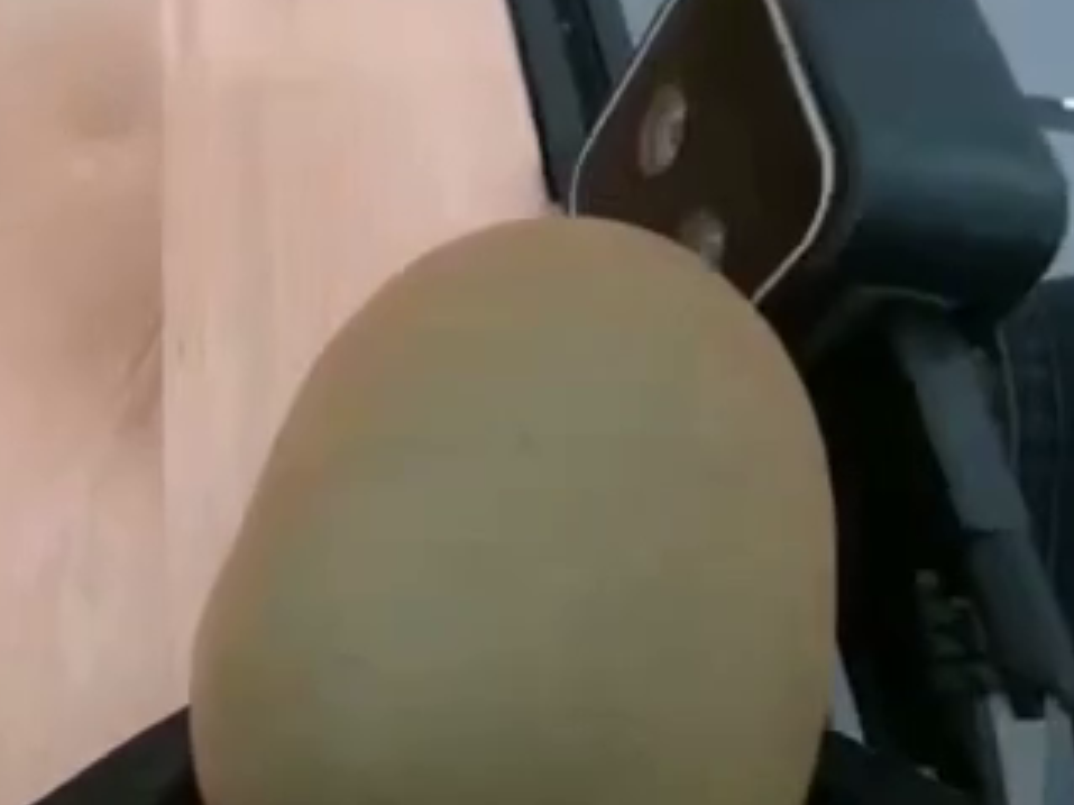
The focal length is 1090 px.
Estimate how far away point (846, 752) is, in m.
0.089
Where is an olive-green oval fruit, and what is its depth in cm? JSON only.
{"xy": [516, 668], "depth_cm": 7.4}
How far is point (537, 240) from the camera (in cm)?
8.9
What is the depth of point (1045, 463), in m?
0.486
